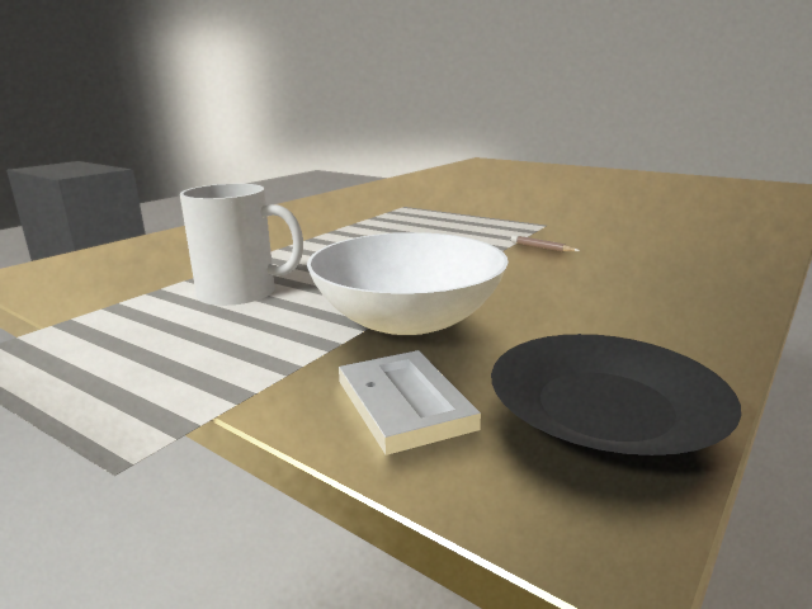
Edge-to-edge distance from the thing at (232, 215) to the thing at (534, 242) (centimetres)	29
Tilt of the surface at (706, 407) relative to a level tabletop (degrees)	26
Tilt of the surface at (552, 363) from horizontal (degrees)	27
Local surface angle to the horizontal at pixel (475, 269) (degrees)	57
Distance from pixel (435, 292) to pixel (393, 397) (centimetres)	9
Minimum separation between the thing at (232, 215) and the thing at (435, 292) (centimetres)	3
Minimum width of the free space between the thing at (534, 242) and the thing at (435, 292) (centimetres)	18
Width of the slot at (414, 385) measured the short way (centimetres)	2
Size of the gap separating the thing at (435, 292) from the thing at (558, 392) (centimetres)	5
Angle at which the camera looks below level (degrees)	22
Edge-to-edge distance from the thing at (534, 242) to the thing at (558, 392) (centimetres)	27
